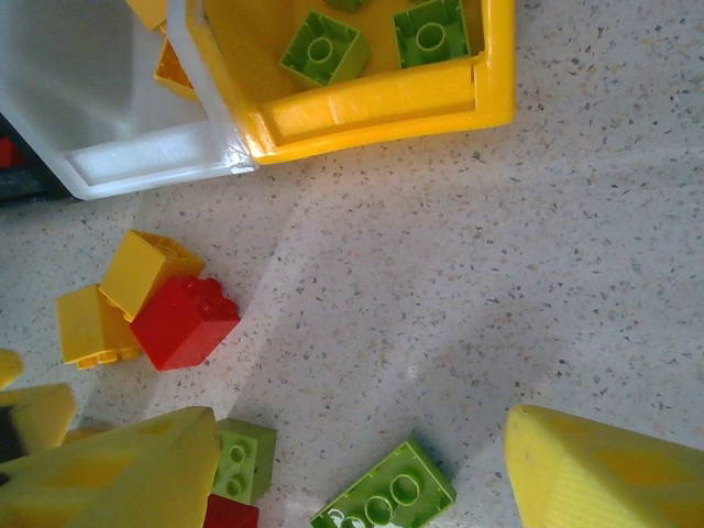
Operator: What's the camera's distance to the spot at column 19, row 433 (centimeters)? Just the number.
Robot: 16.7
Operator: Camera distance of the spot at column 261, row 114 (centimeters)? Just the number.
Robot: 19.0
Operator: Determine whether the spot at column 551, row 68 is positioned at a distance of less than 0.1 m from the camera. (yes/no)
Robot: No.
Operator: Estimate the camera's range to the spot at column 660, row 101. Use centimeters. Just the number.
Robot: 17.9
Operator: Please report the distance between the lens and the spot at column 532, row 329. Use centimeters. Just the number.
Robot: 18.8
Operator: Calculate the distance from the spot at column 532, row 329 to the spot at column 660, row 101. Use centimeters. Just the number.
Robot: 11.0
